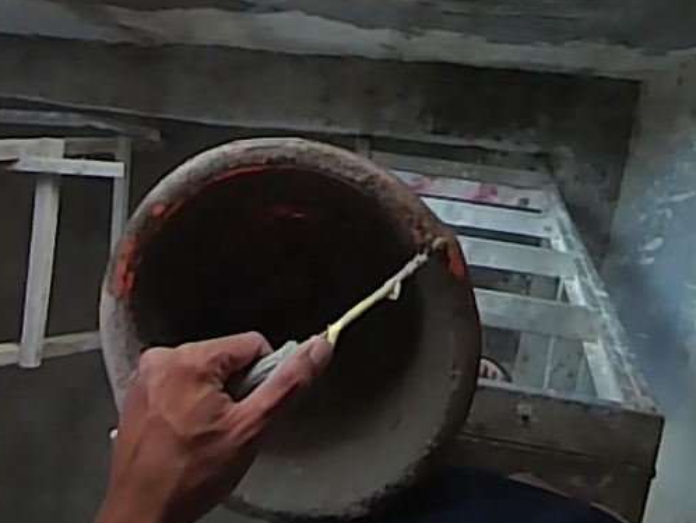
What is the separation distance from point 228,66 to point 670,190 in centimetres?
134.9

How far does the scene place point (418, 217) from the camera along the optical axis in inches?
24.37

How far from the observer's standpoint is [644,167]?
2.32 metres

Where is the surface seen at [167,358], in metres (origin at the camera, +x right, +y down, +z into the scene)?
(-0.094, 0.050, 0.418)

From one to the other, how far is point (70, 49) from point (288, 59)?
2.591ft

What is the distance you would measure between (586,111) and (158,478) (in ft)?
7.61

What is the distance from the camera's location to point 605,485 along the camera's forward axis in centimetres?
83.9

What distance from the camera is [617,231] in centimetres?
249.6

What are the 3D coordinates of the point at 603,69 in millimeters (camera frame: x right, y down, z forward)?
(724, -546, 2344)

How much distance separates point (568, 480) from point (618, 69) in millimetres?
1716

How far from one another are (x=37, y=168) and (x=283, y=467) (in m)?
1.42

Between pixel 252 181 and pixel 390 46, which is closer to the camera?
pixel 252 181

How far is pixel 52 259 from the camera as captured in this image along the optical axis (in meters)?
2.00

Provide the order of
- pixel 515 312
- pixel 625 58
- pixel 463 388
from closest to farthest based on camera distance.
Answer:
1. pixel 463 388
2. pixel 515 312
3. pixel 625 58

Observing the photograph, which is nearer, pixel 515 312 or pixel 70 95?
pixel 515 312

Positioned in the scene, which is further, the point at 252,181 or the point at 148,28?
the point at 148,28

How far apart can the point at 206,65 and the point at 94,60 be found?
0.41 metres

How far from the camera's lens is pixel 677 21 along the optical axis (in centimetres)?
169.8

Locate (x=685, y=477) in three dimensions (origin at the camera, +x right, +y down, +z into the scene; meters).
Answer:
(0.644, 0.413, 1.577)

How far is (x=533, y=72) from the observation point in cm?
245.6

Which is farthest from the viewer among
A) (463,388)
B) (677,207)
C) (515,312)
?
(677,207)

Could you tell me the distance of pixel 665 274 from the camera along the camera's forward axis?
75.52 inches

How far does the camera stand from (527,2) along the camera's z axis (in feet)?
5.56
